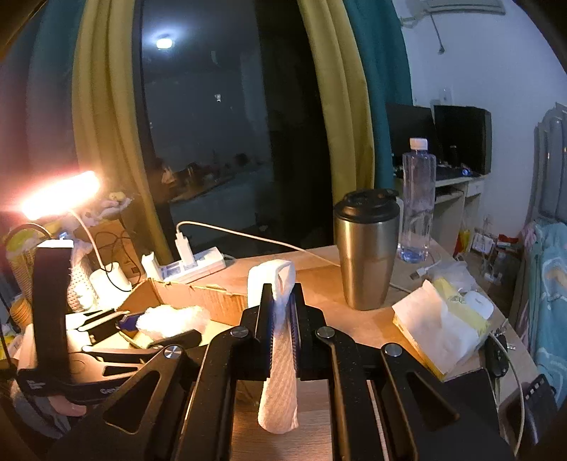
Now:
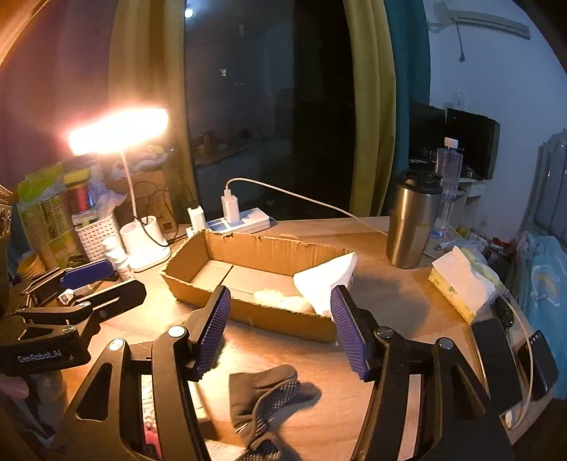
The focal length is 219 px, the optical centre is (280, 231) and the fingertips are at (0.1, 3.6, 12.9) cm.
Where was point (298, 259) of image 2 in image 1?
[228, 308]
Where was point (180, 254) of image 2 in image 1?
[127, 302]
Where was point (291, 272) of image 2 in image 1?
[225, 319]
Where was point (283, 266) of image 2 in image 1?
[217, 314]
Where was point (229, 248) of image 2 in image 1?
[172, 294]
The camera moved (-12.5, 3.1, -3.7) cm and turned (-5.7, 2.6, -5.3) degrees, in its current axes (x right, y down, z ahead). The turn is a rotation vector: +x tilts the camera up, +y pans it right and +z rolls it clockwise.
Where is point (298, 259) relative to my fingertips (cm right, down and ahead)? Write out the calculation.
In image 1: (228, 308)
Lens distortion: small
Without the rotation = (228, 308) rotated by (5.7, -2.6, 5.3) degrees = (213, 280)
Shift in x = 213 - 298 = -85 px
Pixels from centre = 213 - 280 = -67 px
Depth = (focal length * move right - pixels from centre * move ahead) / shift = (219 * (-12.5) - (-67) * (-3.7)) / (-85) = (-2737.5 - 247.9) / (-85) = -2985.4 / (-85) = 35.1 cm
Right of the camera = (x - centre x) * depth / focal length = (298 - 280) * 35.1 / 219 = 2.9 cm
Down from the camera = (y - centre y) * depth / focal length = (259 - 231) * 35.1 / 219 = 4.5 cm
Offset = (right, down, depth) - fingertips = (2.9, 4.5, 35.1) - (0.1, 3.6, 12.9) = (2.8, 0.9, 22.2) cm
Between the fingers? no
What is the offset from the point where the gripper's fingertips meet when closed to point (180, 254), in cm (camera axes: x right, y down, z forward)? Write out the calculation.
In image 1: (127, 302)
Lens distortion: too large to triangulate
Depth by eye: about 33.2 cm
Right of the camera: about -16.4 cm
Down from the camera: about 3.7 cm
Offset = (right, down, depth) - fingertips = (-16.4, 3.7, 33.2) - (0.1, 3.6, 12.9) = (-16.5, 0.1, 20.3) cm
Between the fingers? no
